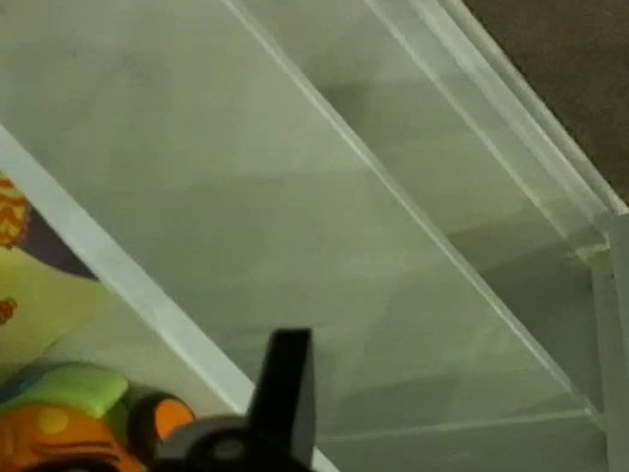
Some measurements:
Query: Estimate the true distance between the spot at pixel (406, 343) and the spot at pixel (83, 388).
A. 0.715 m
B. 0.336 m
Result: B. 0.336 m
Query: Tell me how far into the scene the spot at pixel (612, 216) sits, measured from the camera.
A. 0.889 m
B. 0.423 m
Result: A. 0.889 m
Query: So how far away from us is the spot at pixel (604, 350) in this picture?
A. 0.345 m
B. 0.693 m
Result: B. 0.693 m
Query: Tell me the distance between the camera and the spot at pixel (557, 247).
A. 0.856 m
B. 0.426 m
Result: A. 0.856 m
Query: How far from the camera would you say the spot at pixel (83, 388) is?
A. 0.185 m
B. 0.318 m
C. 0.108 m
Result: B. 0.318 m
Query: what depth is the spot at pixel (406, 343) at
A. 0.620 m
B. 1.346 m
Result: A. 0.620 m
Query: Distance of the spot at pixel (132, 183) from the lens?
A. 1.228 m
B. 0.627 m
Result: B. 0.627 m
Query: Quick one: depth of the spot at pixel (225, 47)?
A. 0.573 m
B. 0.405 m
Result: A. 0.573 m
